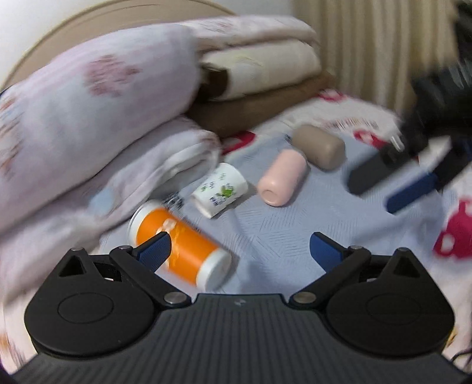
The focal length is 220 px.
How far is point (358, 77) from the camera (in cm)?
101.6
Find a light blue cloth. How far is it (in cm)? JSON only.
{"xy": [268, 240], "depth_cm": 32.6}
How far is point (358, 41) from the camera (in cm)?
88.9
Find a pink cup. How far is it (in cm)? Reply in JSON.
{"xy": [277, 185], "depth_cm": 35.5}
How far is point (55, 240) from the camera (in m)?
0.27
